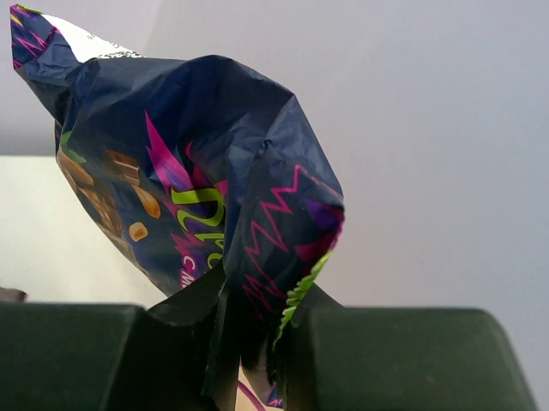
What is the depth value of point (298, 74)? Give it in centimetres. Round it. approx. 46cm
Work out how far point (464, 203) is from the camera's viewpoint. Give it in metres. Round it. approx. 0.34m
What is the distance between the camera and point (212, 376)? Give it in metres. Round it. approx. 0.07m
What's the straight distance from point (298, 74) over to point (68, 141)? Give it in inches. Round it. approx. 15in
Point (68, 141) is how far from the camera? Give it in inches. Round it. approx. 6in
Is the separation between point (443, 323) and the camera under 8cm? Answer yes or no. yes
